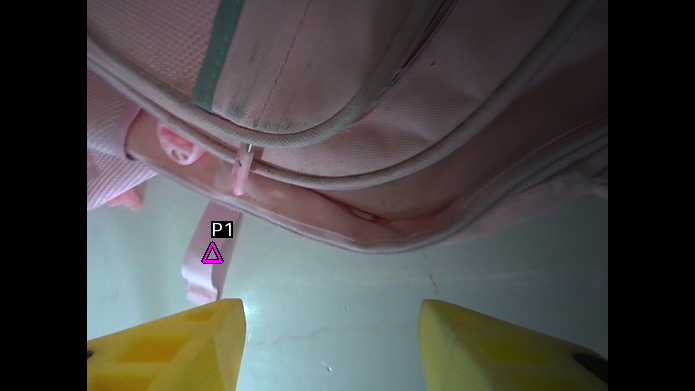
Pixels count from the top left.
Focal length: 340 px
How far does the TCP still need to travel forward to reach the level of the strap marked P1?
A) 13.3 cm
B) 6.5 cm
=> A
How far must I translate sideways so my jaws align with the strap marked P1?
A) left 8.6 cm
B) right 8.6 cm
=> A
